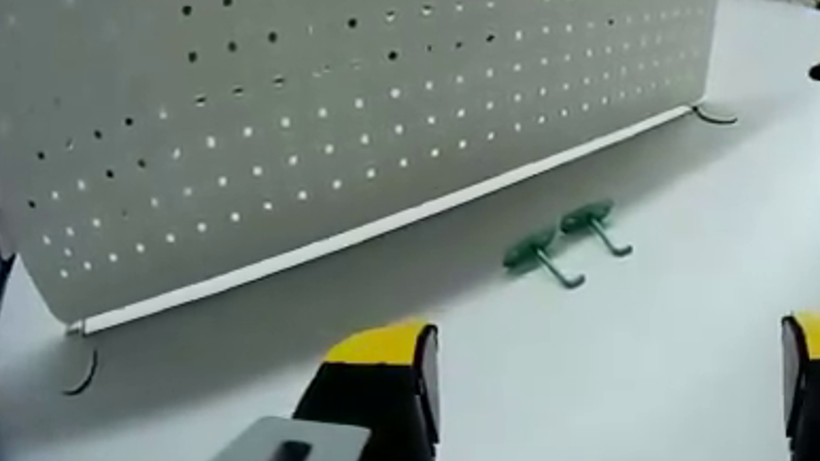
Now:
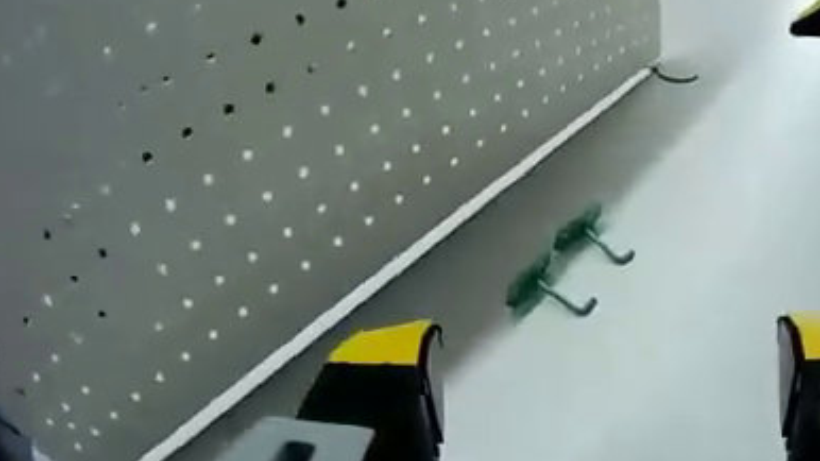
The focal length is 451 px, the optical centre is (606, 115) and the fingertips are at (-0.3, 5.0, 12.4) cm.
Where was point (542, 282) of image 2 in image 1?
[542, 253]
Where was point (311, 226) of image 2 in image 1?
[316, 162]
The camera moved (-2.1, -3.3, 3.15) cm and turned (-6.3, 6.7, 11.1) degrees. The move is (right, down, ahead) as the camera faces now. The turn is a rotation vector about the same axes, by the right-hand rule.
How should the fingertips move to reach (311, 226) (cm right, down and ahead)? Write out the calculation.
Match in image 1: (316, 162)
Lens distortion: too large to triangulate
Estimated depth ≈ 21.2 cm
Right of the camera ≈ -16.9 cm
Down from the camera ≈ 6.4 cm
From the fingertips = (right, down, depth) - fingertips = (-16.9, 6.4, 21.2) - (-0.3, 5.0, 12.4) = (-16.6, 1.4, 8.8) cm
If I closed now, would that point be between the fingertips? no
